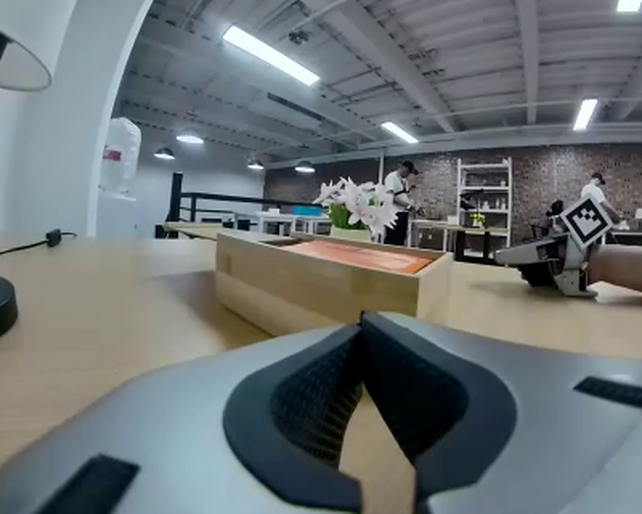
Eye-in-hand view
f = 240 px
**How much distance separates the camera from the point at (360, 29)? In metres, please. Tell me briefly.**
Close to 1.49 metres.

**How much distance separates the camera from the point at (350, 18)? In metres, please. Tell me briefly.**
Around 1.38 metres.

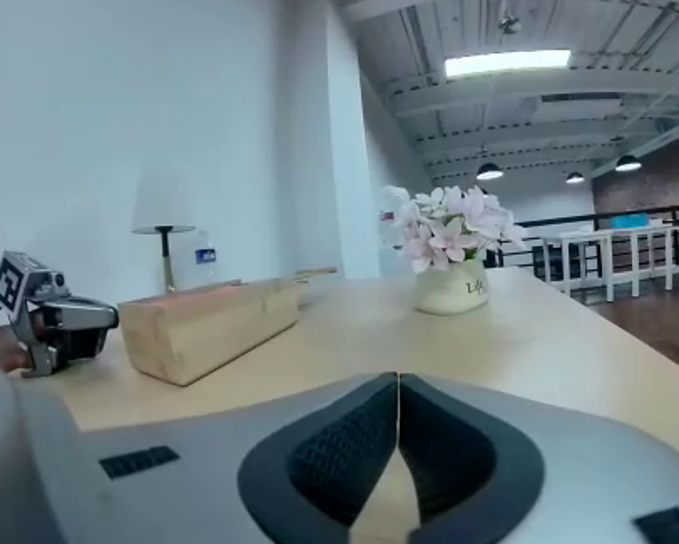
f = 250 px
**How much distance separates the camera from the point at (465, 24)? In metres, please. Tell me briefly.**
Close to 1.41 metres.

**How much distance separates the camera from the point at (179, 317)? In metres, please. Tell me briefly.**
Around 0.24 metres.

